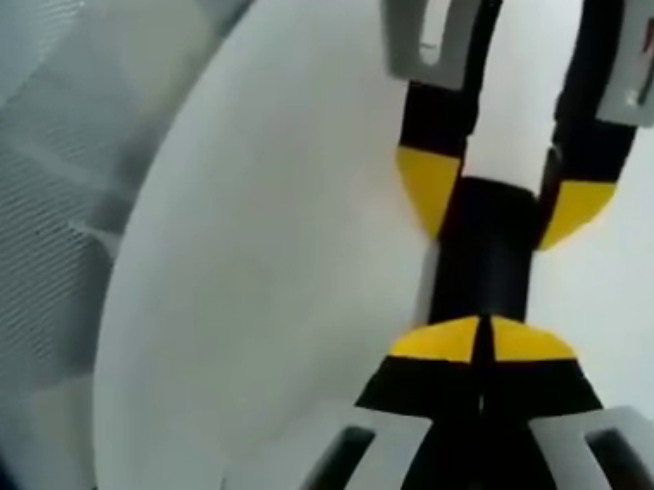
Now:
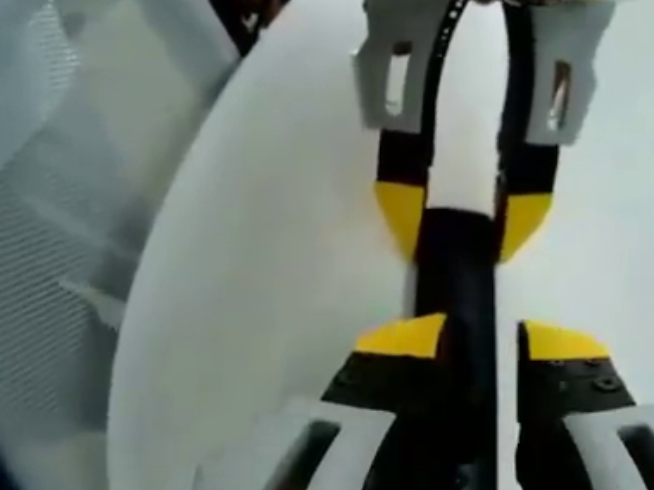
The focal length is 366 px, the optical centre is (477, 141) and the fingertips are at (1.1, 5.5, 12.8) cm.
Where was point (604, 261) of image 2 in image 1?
[651, 264]
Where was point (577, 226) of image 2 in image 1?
[626, 225]
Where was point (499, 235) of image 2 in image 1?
[544, 220]
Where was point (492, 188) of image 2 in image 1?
[542, 163]
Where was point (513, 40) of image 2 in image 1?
out of view
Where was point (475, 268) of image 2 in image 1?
[510, 250]
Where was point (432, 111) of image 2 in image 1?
[479, 65]
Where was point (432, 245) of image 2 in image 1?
[461, 221]
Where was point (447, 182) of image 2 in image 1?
[487, 149]
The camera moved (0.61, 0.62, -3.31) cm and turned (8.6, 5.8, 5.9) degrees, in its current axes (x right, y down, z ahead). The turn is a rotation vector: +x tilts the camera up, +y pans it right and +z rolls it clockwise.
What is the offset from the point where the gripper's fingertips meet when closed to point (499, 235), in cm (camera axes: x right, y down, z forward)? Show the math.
In image 1: (544, 220)
Lens distortion: small
With the camera's turn undone = (544, 220) rotated by (-8.6, -5.8, -5.9) degrees = (519, 272)
Disparity in y = 272 - 235 = 37 px
Pixels from centre = 272 - 141 = 131 px
Depth = (focal length · move down - pixels from centre · move ahead) / disparity = (366 · 0.62 - 131 · (-3.31)) / 37 = (226.92 - (-433.61)) / 37 = 660.53 / 37 = 17.9 cm
Right of the camera = (x - centre x) · depth / focal length = (499 - 477) · 17.9 / 366 = 1.1 cm
Down from the camera = (y - centre y) · depth / focal length = (235 - 141) · 17.9 / 366 = 4.6 cm
From the fingertips = (right, down, depth) - fingertips = (1.1, 4.6, 17.9) - (1.1, 5.5, 12.8) = (0.0, -0.9, 5.1) cm
Is that point where the fingertips would close? no
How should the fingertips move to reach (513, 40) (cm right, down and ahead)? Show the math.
In image 1: out of view, so can't triangulate
Depth ≈ 13.6 cm
Right of the camera ≈ 1.4 cm
Down from the camera ≈ -3.9 cm
From the fingertips = (right, down, depth) - fingertips = (1.4, -3.9, 13.6) - (1.1, 5.5, 12.8) = (0.3, -9.4, 0.8) cm
Is that point where the fingertips would close? no
